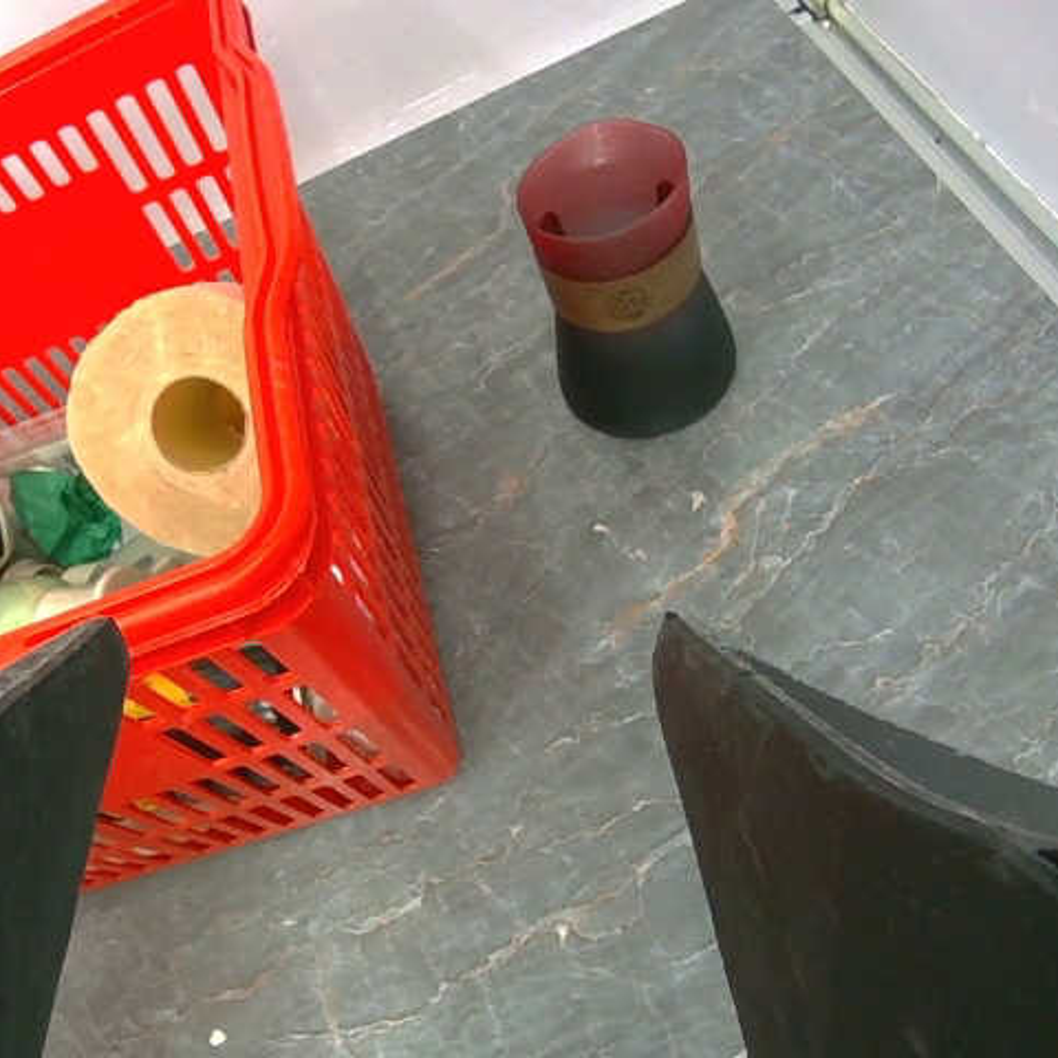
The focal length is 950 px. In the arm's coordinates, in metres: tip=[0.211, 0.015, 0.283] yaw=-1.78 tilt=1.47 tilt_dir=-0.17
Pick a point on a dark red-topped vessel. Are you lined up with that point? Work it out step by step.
Dark red-topped vessel: pixel (622, 274)
Going straight down, the gripper lands at: (662, 938)
Error right in the picture ≈ 0.038 m (measured parallel to the ground, though from here the point appears left of the landing spot)
Error up in the picture ≈ 0.241 m
Picture right, in the arm's axes = (cos(yaw), sin(yaw)) = (cos(-1.78), sin(-1.78)) = (-0.208, -0.978)
Picture up, in the arm's axes = (-sin(yaw), cos(yaw)) = (0.978, -0.208)
Move = error right × picture right + error up × picture up = 0.038 × (-0.208, -0.978) + 0.241 × (0.978, -0.208) = (0.228, -0.087) m
Target = tip + move = (0.211, 0.015) + (0.228, -0.087) = (0.439, -0.072) m
Distance to move = √(0.228² + (-0.087)²) = 0.244 m
Lined up (within 0.02 m)? 0.244 ≥ 0.02, so no
